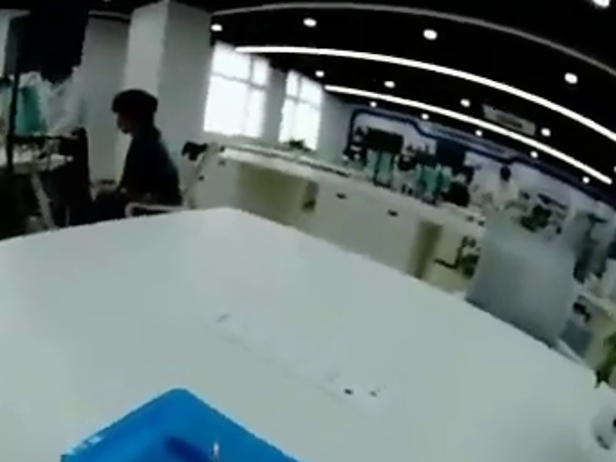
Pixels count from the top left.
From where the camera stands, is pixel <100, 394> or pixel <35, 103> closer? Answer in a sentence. Pixel <100, 394> is closer to the camera.
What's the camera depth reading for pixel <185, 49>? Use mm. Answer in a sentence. It's 3659 millimetres away.
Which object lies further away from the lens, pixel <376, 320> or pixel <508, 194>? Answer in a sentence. Pixel <508, 194> is the farther one.
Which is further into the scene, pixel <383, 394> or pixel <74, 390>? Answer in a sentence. Pixel <383, 394> is deeper.
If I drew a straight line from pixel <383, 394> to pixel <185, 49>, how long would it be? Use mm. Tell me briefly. 4112 millimetres or so.
